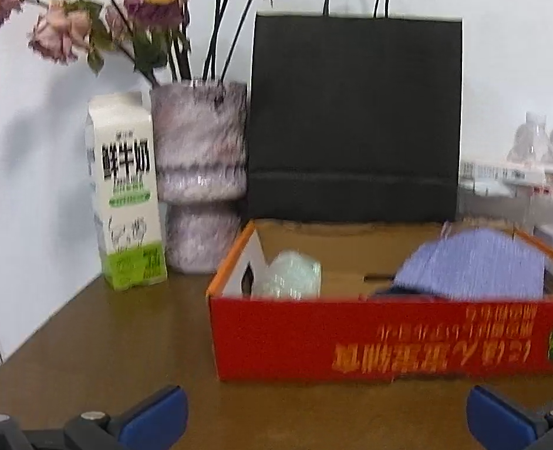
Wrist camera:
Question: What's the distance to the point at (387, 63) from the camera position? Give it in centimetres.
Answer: 48.3 cm

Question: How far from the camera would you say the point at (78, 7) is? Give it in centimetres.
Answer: 41.3 cm

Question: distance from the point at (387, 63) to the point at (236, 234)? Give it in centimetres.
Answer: 28.4 cm

